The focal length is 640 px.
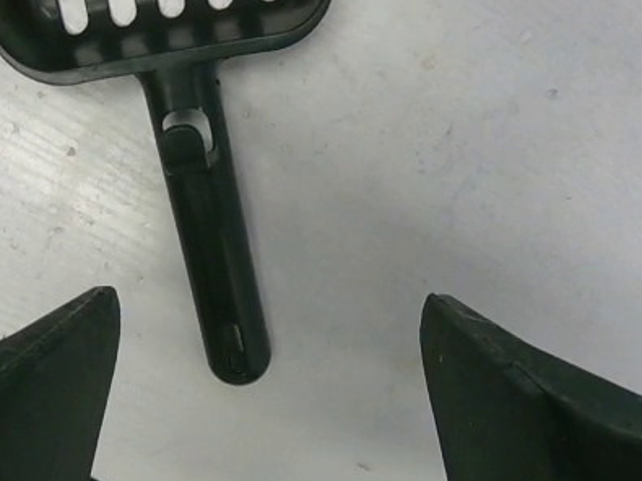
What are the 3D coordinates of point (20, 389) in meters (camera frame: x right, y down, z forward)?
(-0.044, 0.022, 0.092)

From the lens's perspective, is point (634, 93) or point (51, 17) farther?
point (634, 93)

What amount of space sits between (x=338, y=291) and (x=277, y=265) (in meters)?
0.024

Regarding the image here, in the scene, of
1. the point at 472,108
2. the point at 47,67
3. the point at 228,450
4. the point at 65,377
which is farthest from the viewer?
the point at 228,450

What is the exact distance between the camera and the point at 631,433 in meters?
0.071

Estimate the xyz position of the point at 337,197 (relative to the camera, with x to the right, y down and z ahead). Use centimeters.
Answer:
(0.5, -1.5, 22.0)

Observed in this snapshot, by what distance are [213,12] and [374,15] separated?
0.052m

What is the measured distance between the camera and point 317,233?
0.222 meters

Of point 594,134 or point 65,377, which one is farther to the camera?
point 594,134

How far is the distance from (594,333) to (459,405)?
0.139 meters

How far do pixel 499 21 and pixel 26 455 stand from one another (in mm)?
186

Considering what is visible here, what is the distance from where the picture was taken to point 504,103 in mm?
217

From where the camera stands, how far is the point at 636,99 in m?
0.220

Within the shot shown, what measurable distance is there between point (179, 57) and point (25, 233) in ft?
0.270

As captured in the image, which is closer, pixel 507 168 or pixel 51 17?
pixel 51 17

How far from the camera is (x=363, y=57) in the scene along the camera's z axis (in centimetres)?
20.9

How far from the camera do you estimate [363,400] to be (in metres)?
0.239

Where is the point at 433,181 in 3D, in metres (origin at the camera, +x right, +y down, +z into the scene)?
(0.038, -0.020, 0.221)

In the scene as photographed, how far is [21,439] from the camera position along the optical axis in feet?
0.306

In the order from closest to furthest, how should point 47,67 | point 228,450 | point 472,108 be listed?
point 47,67, point 472,108, point 228,450

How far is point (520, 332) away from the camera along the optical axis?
0.779ft

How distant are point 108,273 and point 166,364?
0.129ft

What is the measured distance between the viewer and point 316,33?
206mm
